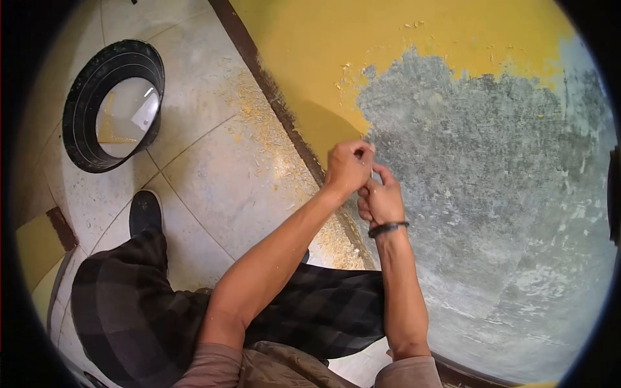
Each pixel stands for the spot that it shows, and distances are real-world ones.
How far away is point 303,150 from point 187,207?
386 mm

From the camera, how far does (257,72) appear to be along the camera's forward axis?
0.48 m

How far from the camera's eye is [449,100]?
209mm

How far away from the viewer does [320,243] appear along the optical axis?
74.1 cm

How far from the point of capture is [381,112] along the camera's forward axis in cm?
31.5

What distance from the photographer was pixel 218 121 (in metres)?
0.47

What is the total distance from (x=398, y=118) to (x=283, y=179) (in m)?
0.41

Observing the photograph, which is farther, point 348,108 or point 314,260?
point 314,260

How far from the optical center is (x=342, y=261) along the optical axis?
2.688ft

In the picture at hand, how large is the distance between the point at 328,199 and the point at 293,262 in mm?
107

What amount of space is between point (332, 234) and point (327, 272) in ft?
0.89

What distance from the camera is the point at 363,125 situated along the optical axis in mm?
369

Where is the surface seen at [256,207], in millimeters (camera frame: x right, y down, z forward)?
(-186, 36, 581)

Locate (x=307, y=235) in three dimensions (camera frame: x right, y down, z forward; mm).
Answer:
(-17, 58, 282)

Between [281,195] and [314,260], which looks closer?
[281,195]

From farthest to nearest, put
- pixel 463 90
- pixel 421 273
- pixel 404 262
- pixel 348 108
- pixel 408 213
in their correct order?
1. pixel 421 273
2. pixel 408 213
3. pixel 348 108
4. pixel 404 262
5. pixel 463 90

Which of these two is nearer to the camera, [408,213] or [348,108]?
[348,108]

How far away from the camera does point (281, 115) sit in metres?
0.55

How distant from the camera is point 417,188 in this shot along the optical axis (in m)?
0.37

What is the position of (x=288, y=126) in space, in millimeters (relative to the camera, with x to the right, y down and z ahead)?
(-89, -207, 567)

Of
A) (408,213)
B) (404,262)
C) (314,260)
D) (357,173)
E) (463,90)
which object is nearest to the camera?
(463,90)

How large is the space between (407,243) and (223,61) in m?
0.65

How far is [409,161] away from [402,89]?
0.14 m
